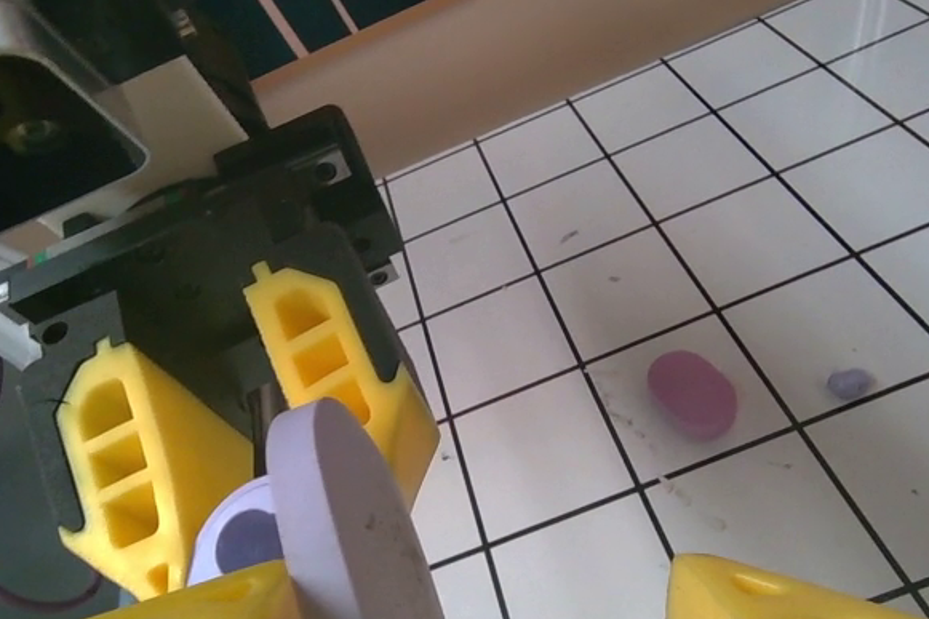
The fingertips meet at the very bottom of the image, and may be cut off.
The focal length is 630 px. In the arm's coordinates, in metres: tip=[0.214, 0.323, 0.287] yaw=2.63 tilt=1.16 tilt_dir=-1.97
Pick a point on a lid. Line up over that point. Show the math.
Lid: at (357, 560)
Where the gripper would land: below the picture
Offset right in the picture ~ -0.014 m
Offset up in the picture ~ 0.000 m
Picture right, in the arm's axes = (cos(yaw), sin(yaw)) = (cos(2.63), sin(2.63)) = (-0.872, 0.490)
Picture up, in the arm's axes = (-sin(yaw), cos(yaw)) = (-0.490, -0.872)
Move = offset right * picture right + offset up * picture up = -0.014 * (-0.872, 0.490) + 0.000 * (-0.490, -0.872) = (0.012, -0.007) m
Target = tip + move = (0.214, 0.323) + (0.012, -0.007) = (0.226, 0.316) m
Distance to move = sqrt(0.012**2 + (-0.007)**2) = 0.014 m
Already lined up (within 0.02 m)? 0.014 < 0.02, so yes
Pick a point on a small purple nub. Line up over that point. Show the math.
Small purple nub: at (848, 383)
Where the gripper would land: below the picture
Offset right in the picture ~ 0.153 m
Offset up in the picture ~ 0.186 m
Picture right, in the arm's axes = (cos(yaw), sin(yaw)) = (cos(2.63), sin(2.63)) = (-0.872, 0.490)
Picture up, in the arm's axes = (-sin(yaw), cos(yaw)) = (-0.490, -0.872)
Move = offset right * picture right + offset up * picture up = 0.153 * (-0.872, 0.490) + 0.186 * (-0.490, -0.872) = (-0.225, -0.087) m
Target = tip + move = (0.214, 0.323) + (-0.225, -0.087) = (-0.011, 0.236) m
Distance to move = sqrt((-0.225)**2 + (-0.087)**2) = 0.241 m
Already lined up (within 0.02 m)? 0.241 >= 0.02, so no
